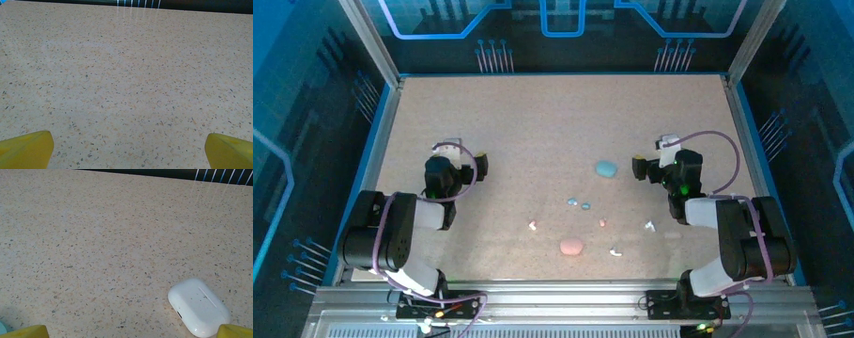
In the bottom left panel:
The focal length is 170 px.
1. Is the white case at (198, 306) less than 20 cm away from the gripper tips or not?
yes
